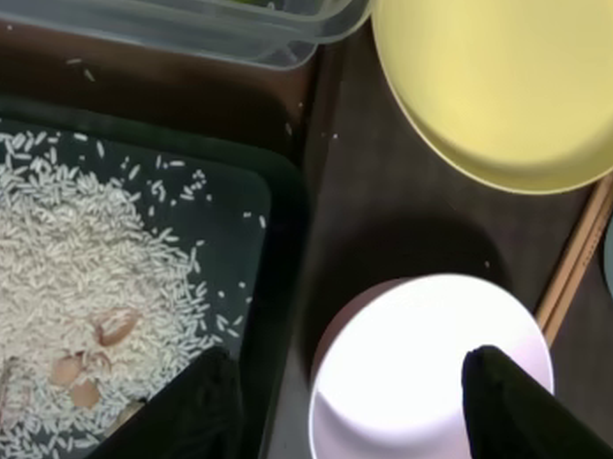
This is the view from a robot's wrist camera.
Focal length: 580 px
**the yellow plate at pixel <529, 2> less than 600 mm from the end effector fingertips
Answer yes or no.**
yes

